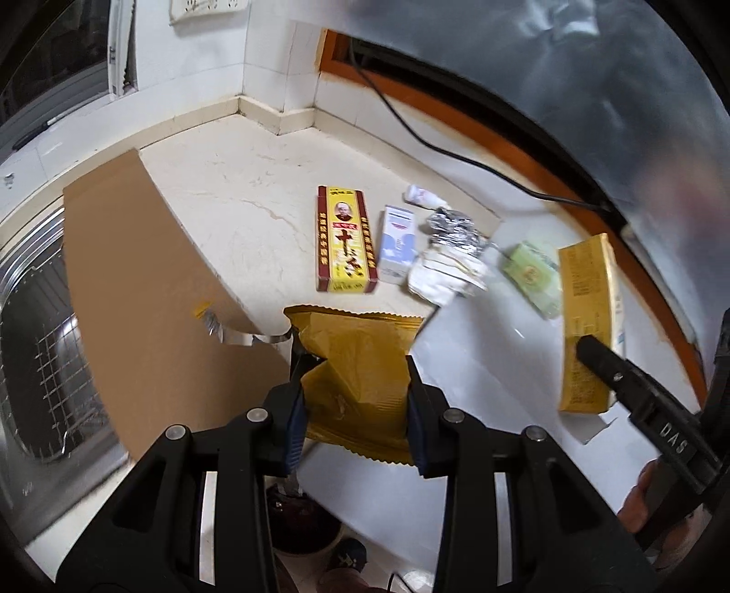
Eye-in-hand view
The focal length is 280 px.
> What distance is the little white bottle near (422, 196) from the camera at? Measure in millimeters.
I'd say 380 mm.
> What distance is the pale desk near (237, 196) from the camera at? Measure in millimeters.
I'd say 328 mm.
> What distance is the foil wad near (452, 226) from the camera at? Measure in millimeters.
I'd say 335 mm.
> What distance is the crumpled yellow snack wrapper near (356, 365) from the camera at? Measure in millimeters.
I'd say 106 mm.
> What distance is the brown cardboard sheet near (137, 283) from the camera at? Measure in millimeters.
I'd say 225 mm.
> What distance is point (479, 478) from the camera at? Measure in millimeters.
I'd say 53 mm.
